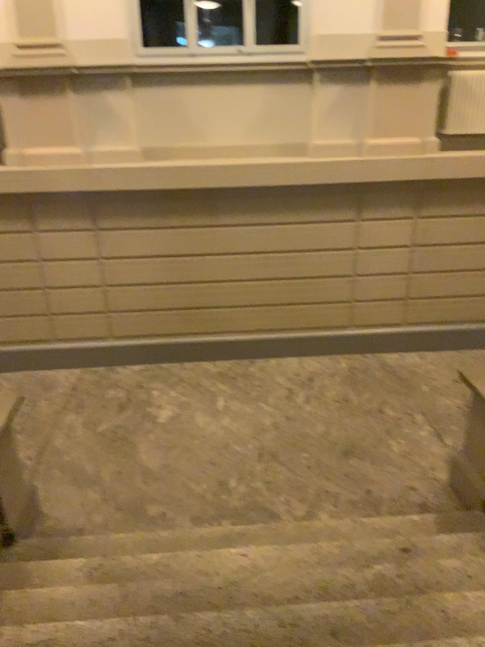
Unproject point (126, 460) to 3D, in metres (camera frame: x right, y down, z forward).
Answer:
(-0.98, 1.22, 4.56)

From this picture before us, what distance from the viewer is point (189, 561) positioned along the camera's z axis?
3.21m

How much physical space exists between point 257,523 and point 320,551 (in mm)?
611

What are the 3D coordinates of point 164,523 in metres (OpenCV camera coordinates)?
(-0.54, 1.45, 3.76)

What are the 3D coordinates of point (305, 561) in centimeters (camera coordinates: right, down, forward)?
(37, 141, 308)

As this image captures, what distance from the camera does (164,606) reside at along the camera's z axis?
8.85 ft

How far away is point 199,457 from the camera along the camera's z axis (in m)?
4.57

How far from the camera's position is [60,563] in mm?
3189

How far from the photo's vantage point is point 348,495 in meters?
4.05

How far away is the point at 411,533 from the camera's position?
11.4ft

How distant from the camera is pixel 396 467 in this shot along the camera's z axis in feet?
14.4

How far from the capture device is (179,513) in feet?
12.8

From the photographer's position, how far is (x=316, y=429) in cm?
492

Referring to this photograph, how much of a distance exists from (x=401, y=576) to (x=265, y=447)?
6.45 feet
